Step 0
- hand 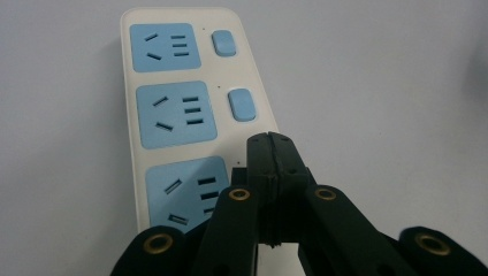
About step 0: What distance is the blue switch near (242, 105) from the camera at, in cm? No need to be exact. 13
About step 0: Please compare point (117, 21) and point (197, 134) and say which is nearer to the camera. point (197, 134)
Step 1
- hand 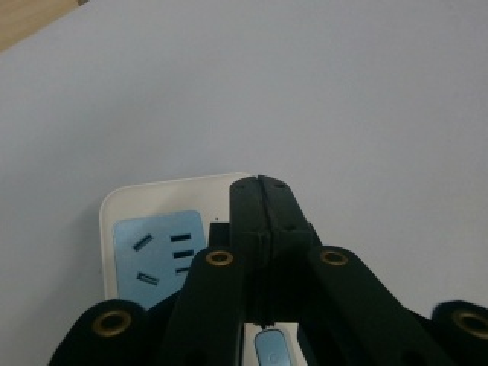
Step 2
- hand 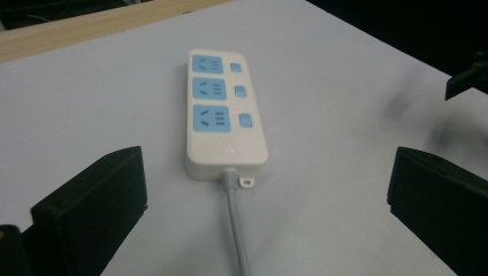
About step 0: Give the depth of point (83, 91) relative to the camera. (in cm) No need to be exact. 15
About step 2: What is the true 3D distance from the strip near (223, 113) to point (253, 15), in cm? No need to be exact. 28
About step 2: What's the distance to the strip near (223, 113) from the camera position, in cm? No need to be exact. 24
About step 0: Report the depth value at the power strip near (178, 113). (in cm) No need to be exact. 12
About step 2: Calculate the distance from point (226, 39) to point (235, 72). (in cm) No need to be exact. 12
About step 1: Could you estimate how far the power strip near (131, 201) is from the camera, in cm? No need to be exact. 13
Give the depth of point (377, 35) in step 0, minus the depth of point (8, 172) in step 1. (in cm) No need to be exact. 7
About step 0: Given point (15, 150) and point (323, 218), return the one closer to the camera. point (323, 218)
